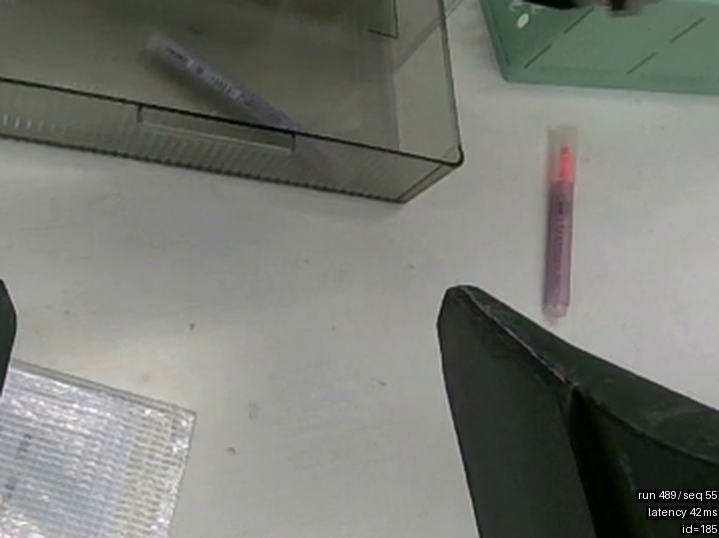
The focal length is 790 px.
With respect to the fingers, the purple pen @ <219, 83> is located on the left.
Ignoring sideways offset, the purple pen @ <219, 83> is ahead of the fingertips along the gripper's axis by 227mm.
